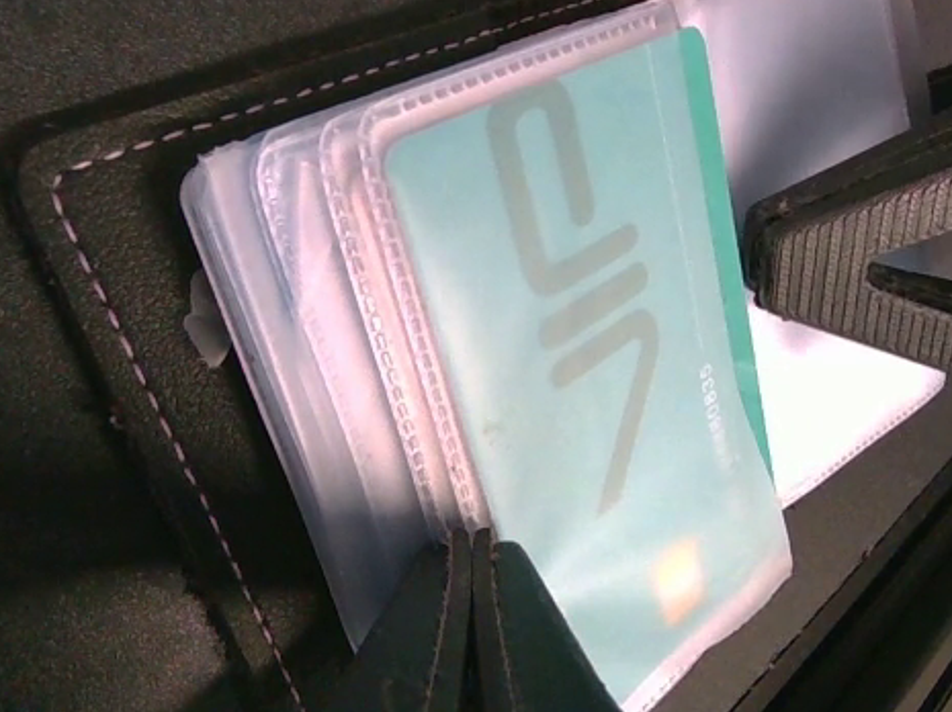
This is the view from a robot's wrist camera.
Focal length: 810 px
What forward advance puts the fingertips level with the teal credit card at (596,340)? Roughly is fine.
20 mm.
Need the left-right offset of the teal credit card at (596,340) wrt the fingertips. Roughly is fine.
Right: 16 mm.
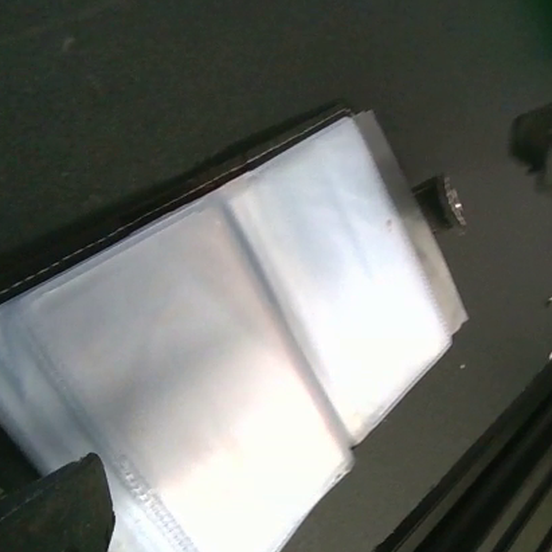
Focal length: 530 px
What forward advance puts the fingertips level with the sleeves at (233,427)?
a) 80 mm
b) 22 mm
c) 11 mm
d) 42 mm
d
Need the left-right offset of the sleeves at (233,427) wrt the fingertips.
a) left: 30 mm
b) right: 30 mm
a
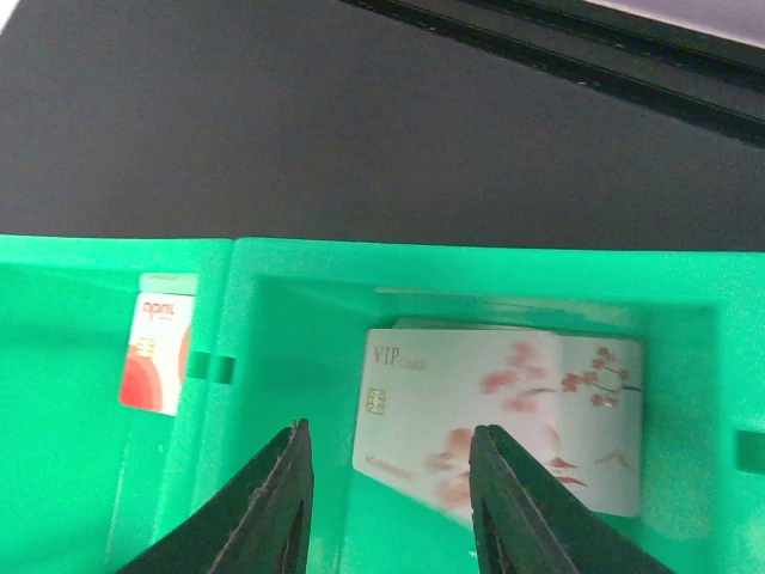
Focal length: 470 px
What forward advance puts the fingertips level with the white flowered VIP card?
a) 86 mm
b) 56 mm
b
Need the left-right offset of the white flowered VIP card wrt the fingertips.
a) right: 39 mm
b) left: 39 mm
a
